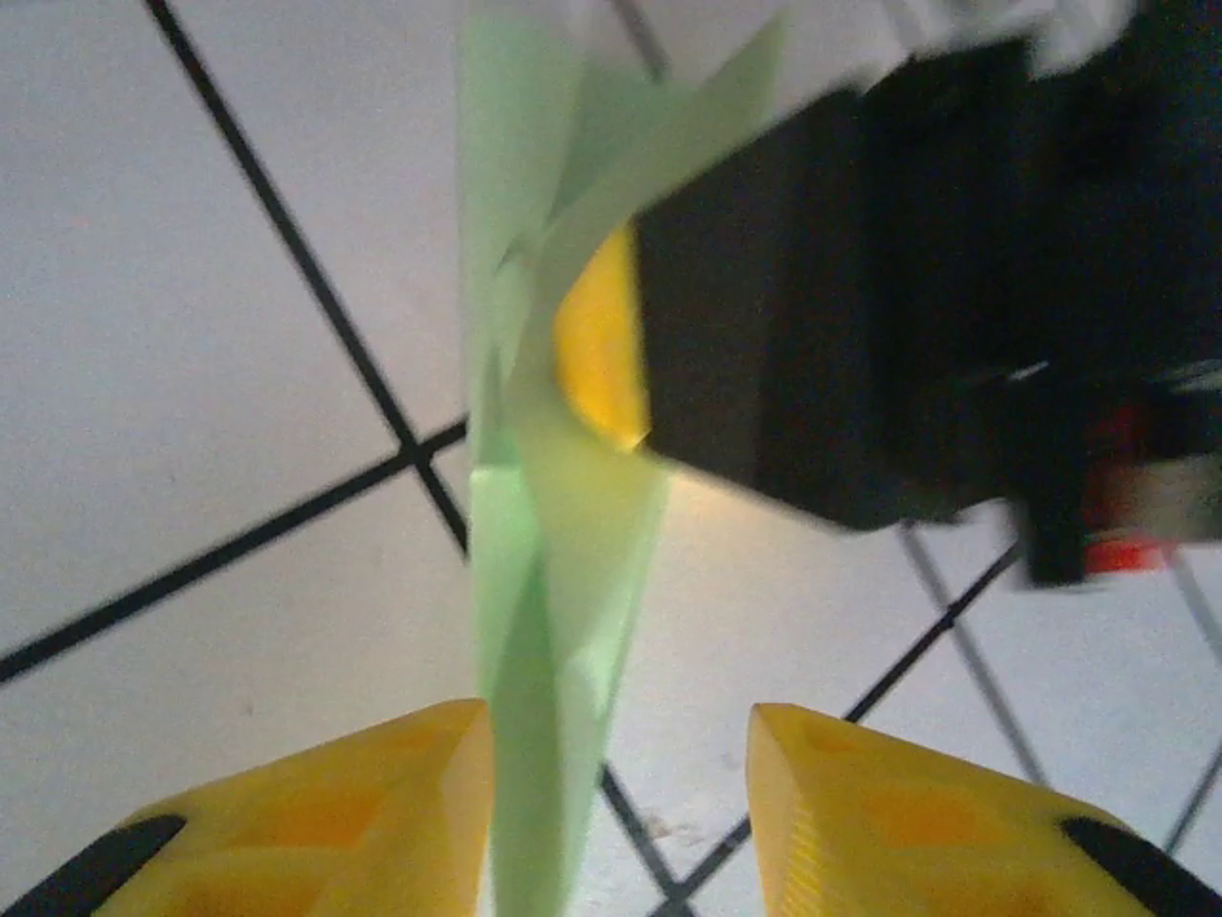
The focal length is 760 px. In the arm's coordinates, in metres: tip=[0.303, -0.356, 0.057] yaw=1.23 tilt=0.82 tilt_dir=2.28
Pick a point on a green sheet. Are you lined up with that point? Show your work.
Green sheet: at (569, 142)
Spot straight below the gripper: (487, 706)
Gap right in the image ≈ 0.013 m
Gap up in the image ≈ 0.119 m
Image right, in the arm's axes = (cos(yaw), sin(yaw)) = (cos(1.23), sin(1.23)) = (0.334, 0.942)
Image up, in the arm's axes = (-sin(yaw), cos(yaw)) = (-0.942, 0.334)
Move = gap right · image right + gap up · image up = 0.013 · (0.334, 0.942) + 0.119 · (-0.942, 0.334) = (-0.108, 0.052) m
New position = tip + move = (0.303, -0.356) + (-0.108, 0.052) = (0.195, -0.304) m
Distance to move = √((-0.108)² + 0.052²) = 0.120 m
Lined up (within 0.02 m)? 0.120 ≥ 0.02, so no
